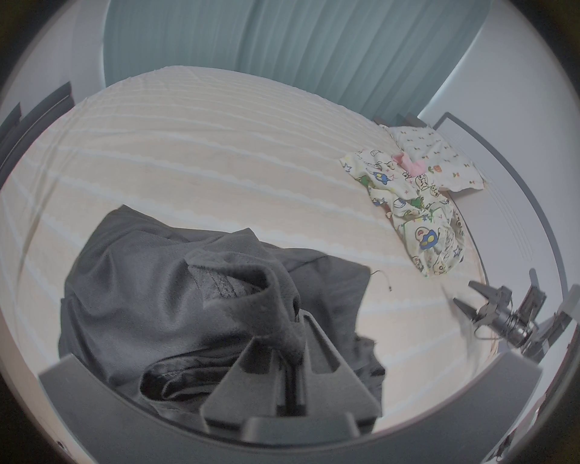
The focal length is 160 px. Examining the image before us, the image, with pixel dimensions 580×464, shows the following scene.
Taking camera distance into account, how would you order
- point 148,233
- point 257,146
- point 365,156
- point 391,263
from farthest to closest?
point 365,156 → point 257,146 → point 391,263 → point 148,233

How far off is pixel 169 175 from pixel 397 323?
0.40 metres

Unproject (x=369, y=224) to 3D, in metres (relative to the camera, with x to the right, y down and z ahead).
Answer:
(0.145, -0.013, 0.266)

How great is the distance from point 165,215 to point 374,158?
0.46m

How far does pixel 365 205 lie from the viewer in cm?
29.3

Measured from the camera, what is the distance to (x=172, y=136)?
223mm

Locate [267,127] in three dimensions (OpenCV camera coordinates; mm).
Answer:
(-53, -253, 335)

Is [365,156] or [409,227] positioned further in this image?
[365,156]

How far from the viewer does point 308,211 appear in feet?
0.76

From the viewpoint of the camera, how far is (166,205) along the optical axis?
6.42 inches

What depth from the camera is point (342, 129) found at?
0.52 meters

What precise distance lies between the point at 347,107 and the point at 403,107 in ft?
1.85

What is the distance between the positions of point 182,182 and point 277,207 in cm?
13.9

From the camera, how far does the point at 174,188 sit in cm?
17.7

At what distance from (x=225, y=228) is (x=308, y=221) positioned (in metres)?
0.11

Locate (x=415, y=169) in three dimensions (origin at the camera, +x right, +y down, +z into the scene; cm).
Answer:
(32.0, -16.0, 31.5)

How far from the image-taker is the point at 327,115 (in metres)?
0.57

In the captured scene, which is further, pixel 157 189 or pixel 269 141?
pixel 269 141

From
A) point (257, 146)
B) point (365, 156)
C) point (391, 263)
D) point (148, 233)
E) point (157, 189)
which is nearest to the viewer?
point (148, 233)

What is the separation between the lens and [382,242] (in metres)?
0.26

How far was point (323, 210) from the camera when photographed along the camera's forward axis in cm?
24.3

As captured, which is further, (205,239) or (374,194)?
(374,194)

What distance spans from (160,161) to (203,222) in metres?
0.14
